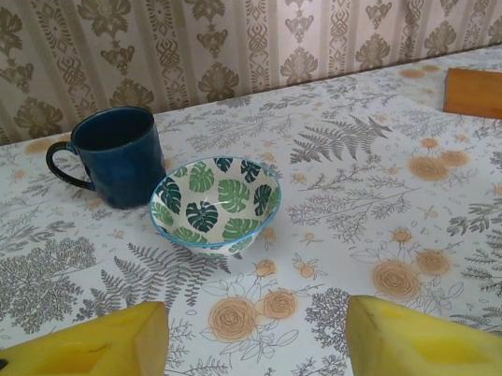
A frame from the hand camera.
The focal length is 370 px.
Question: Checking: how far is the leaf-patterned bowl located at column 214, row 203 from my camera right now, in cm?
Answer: 39.4

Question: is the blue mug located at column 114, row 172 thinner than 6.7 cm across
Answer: No.

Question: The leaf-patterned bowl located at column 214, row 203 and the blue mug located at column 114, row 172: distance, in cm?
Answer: 10.8

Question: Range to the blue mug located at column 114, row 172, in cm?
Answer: 37.5

